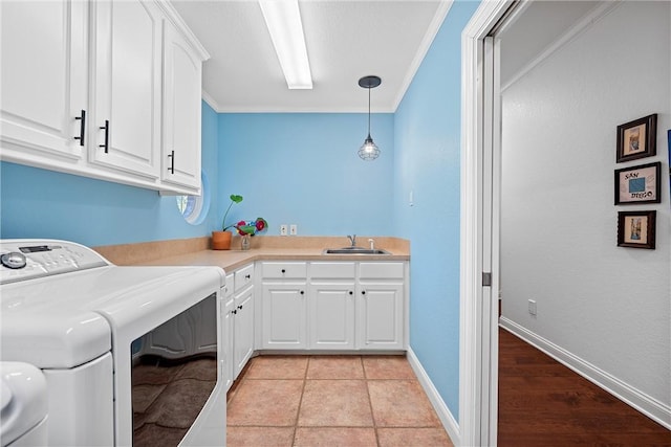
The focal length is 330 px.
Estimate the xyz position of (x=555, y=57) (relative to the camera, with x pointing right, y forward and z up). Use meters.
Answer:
(1.74, 2.62, 1.32)

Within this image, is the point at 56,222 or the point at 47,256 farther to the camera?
the point at 56,222

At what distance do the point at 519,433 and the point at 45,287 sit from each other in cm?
216

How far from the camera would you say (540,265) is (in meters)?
2.83

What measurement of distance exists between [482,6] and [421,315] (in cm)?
184

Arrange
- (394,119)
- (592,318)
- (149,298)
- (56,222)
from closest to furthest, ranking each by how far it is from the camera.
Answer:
(149,298), (56,222), (592,318), (394,119)

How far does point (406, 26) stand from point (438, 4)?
0.25 metres

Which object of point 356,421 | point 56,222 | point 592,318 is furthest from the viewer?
point 592,318

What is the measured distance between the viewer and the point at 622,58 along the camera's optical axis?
2.09 meters

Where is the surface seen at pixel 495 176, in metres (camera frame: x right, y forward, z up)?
(0.71, 1.46, 0.21)

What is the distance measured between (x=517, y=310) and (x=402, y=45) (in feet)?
8.41

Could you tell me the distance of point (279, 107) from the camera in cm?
338

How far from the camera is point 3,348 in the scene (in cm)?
55

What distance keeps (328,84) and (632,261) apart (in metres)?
2.50

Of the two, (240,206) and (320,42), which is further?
(240,206)

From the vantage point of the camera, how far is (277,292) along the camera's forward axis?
2799 millimetres

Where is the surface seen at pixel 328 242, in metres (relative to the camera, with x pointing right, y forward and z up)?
(-0.07, 3.43, -0.20)

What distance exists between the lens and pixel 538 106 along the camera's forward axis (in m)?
2.87

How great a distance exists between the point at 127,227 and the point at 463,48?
6.71ft

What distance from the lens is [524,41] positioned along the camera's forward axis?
250cm

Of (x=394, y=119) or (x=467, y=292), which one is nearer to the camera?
(x=467, y=292)

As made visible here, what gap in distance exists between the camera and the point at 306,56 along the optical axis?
2.32 meters

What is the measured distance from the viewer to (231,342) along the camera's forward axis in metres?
2.17
